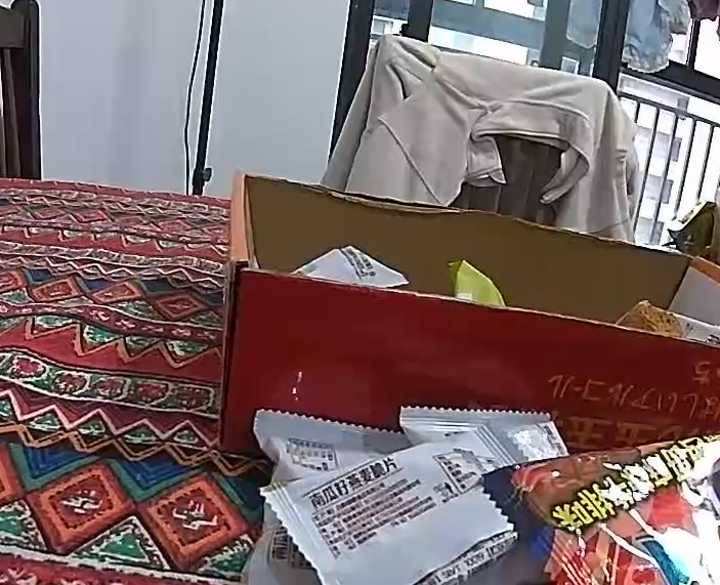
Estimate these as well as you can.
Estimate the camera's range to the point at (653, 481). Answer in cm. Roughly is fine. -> 22 centimeters
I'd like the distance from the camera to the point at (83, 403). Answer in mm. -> 290 millimeters
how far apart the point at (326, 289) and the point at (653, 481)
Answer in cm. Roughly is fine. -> 12 centimeters
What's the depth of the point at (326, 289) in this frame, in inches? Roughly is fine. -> 10 inches
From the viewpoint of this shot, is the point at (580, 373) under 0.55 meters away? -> yep
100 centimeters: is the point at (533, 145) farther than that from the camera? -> yep
